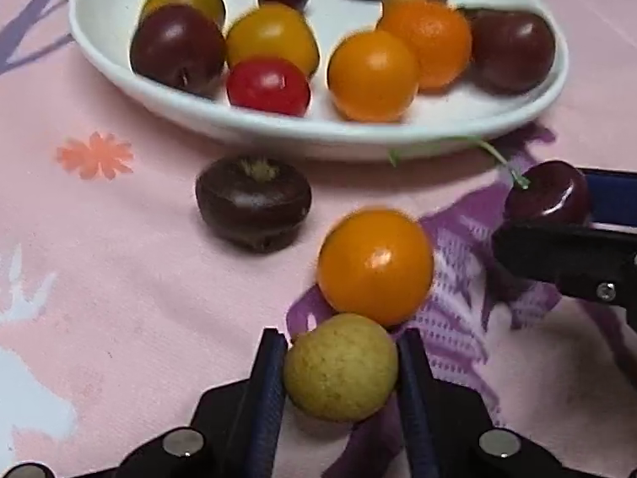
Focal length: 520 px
To protect a centred gripper from the cherry located at (548, 190), on which side should a bumper pad go, right or left?
Right.
Which way do you tap the cherry located at (548, 190), left or right in this view, to open the gap between it and the dark fruit located at (253, 200)?
Right.
In a mirror-image copy of this picture, where would the dark fruit located at (253, 200) be relative to the orange fruit located at (376, 264): left or right?
Right.
Suppose someone stood far beyond both objects, looking straight back toward the camera. Which would be farther from them, the dark fruit located at (253, 200) or the yellow fruit located at (340, 370)?
The yellow fruit.
